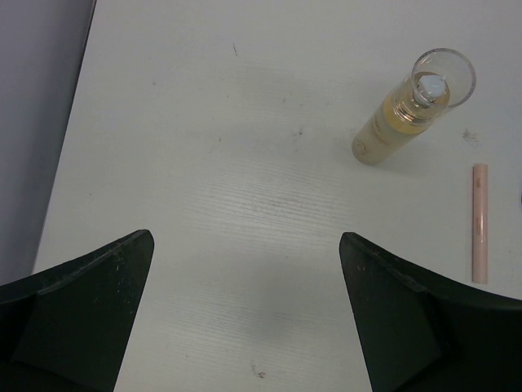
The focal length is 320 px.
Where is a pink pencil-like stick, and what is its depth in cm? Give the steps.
Pixel: (481, 169)
Endpoints: (479, 163), (479, 282)
Apparent size = 282 - 163 = 119 px
Physical size ~ 13.0 cm
Distance from the camera = focal length * physical size / apparent size = 320 * 13.0 / 119 = 35.0 cm
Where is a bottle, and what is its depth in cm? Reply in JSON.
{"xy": [439, 85], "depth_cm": 21.1}
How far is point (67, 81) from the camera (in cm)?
41.7
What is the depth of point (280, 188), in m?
0.367
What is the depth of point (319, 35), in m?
0.387
